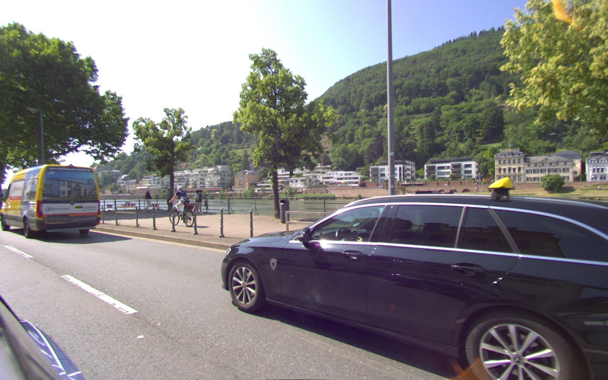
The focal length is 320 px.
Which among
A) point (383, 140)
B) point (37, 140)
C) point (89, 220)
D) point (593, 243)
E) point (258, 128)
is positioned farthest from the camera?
point (37, 140)

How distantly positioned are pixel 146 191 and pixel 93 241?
1524 cm

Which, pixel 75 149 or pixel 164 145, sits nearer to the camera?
pixel 164 145

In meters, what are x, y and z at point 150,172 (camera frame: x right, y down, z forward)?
(-11.72, -1.25, 24.90)

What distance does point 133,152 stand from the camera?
22451 millimetres

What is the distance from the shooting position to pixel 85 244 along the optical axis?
9.87 metres

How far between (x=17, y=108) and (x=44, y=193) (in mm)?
18144

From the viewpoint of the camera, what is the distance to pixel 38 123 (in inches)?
1033

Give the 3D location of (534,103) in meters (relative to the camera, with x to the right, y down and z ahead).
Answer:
(6.17, -2.19, 8.30)

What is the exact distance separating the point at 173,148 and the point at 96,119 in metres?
7.72

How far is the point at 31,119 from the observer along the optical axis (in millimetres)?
24280

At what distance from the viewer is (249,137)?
16.5m

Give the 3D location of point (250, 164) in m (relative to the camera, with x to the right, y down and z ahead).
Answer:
(-2.44, -1.21, 15.88)

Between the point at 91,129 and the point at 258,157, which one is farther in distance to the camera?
the point at 91,129

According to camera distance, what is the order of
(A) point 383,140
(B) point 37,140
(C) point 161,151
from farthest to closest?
(B) point 37,140
(C) point 161,151
(A) point 383,140

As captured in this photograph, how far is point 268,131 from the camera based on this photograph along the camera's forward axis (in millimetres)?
13838

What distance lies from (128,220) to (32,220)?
6848 millimetres

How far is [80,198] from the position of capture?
37.0 ft

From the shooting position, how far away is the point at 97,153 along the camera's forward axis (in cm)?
2950

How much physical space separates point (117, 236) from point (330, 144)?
9481 millimetres

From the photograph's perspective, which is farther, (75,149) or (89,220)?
(75,149)

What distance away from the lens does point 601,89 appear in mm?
6903

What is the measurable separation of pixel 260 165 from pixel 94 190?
23.3 ft
